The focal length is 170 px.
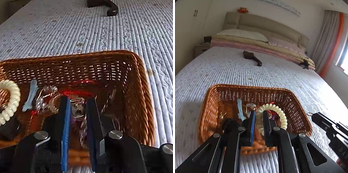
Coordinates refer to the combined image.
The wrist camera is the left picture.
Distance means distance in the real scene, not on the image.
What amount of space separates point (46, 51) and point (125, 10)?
1.175 feet

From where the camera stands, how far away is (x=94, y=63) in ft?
0.981

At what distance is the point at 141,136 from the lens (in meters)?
0.181

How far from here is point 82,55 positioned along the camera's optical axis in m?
0.298

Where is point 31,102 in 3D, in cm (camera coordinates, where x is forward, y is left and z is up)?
(29.2, 9.5, -2.9)

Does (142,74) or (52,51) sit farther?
(52,51)

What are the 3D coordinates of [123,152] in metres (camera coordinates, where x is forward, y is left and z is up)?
(0.073, -0.017, -0.030)

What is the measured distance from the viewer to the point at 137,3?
66.0 centimetres

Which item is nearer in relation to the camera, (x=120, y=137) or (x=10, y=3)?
(x=120, y=137)

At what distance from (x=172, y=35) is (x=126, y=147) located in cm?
44.5

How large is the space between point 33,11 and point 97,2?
313 mm

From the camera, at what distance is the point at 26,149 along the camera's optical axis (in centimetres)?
7.3

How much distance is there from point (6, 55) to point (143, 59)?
0.381m

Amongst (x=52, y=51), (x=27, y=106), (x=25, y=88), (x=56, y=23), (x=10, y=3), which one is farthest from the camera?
(x=10, y=3)

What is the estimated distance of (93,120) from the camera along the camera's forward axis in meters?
0.098

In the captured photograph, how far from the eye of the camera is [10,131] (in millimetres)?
230

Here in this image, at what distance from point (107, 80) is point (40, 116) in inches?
5.13

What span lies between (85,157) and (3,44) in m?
0.504

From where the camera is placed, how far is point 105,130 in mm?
92

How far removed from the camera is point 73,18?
61.6 cm

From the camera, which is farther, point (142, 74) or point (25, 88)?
point (25, 88)

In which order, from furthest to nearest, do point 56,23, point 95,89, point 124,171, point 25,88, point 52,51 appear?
point 56,23
point 52,51
point 25,88
point 95,89
point 124,171

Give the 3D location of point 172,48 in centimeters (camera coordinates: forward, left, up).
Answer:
(38.6, -21.3, 8.7)
